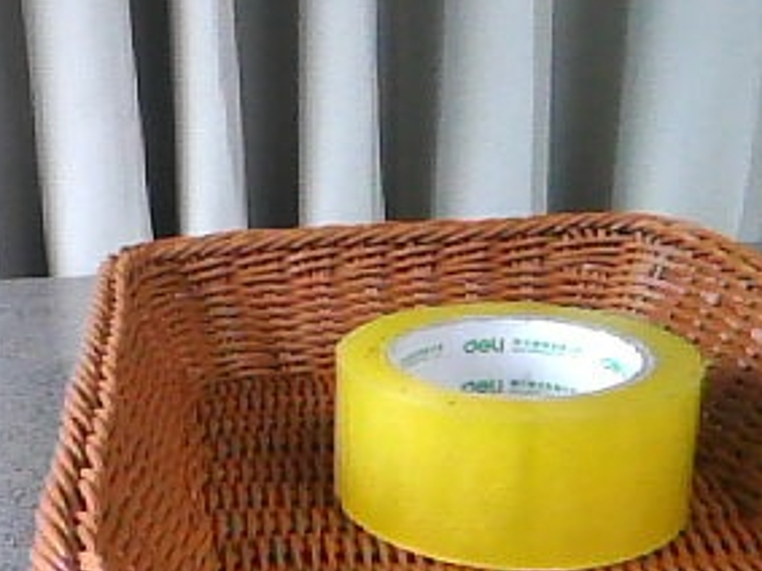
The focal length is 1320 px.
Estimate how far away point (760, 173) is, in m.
0.758
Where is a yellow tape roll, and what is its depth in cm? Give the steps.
Location: (512, 434)
Opposite edges: (337, 436), (693, 436)
Span in pixels = 693 - 337 = 356 px
Real span ≈ 10.5 cm
Depth = focal length · real span / span in pixels = 1320 · 10.5 / 356 = 38.9 cm
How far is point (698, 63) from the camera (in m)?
0.736
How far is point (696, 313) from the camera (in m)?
0.498
